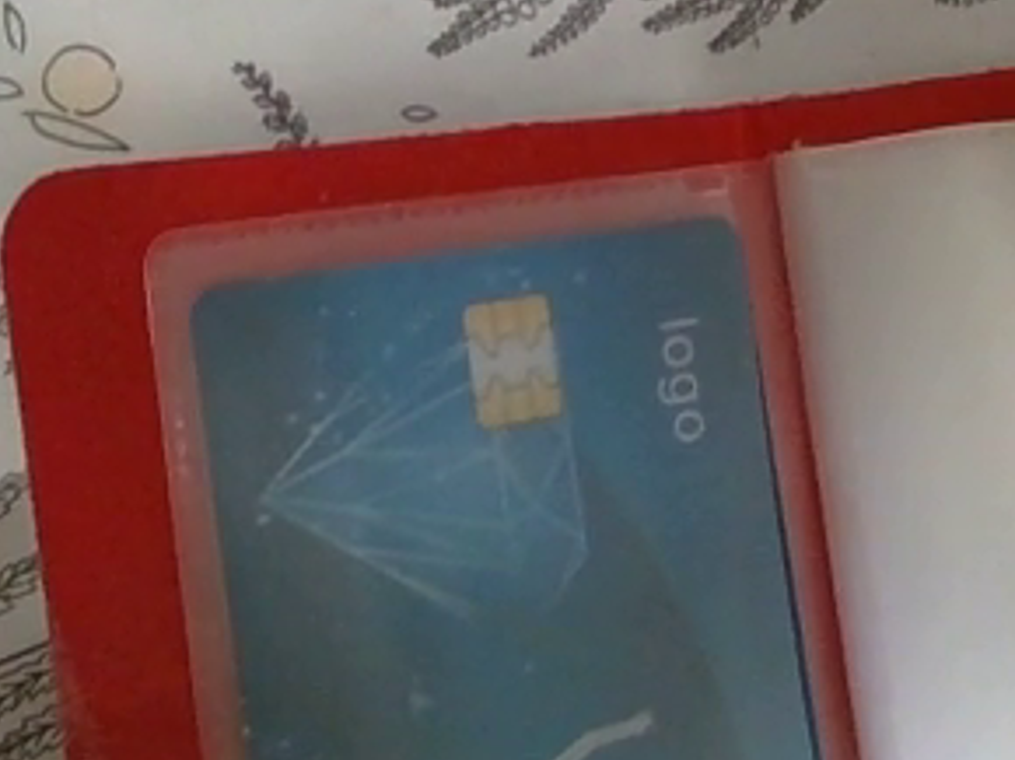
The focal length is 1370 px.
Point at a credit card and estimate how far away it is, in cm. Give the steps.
Location: (533, 747)
Opposite edges: (239, 686), (794, 613)
Size in pixels = sqrt((794 - 239)^2 + (686 - 613)^2) = 560 px
Real size ≈ 5.2 cm
Depth = focal length * real size / size in pixels = 1370 * 5.2 / 560 = 12.7 cm
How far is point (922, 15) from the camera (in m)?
0.15
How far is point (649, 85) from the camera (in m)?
0.14
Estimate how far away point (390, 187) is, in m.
0.13
